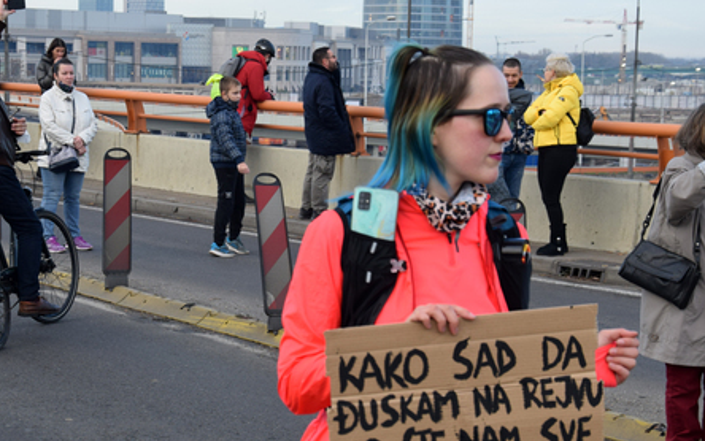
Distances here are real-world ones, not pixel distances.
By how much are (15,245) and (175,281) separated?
7.89 ft

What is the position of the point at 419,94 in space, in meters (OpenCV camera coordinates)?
(0.15, -0.28, 2.42)

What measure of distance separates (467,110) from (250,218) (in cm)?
1153

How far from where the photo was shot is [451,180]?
96.2 inches

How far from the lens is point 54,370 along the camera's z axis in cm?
687

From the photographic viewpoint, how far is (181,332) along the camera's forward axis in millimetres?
8000

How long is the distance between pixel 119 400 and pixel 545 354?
4.41 metres

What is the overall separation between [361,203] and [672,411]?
3.62m

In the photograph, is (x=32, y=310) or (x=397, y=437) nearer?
(x=397, y=437)

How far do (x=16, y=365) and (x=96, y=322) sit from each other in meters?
1.28

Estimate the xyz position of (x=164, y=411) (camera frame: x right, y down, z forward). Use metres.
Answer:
(-1.06, 1.08, 6.11)

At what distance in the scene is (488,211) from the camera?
2536 millimetres

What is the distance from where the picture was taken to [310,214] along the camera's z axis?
13545 millimetres

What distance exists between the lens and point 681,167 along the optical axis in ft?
17.4

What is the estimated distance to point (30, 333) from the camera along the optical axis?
782cm

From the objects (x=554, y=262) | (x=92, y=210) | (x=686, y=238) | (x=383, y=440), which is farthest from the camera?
(x=92, y=210)

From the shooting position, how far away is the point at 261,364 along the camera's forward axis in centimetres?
719

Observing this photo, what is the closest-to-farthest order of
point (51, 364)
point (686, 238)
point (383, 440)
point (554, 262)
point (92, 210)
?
point (383, 440), point (686, 238), point (51, 364), point (554, 262), point (92, 210)

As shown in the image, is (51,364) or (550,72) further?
(550,72)

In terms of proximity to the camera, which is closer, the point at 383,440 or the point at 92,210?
the point at 383,440

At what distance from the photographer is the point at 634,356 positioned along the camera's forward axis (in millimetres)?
2469

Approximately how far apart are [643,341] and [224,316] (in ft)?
12.3

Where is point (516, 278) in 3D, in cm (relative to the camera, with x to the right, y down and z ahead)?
(38, 13, 253)
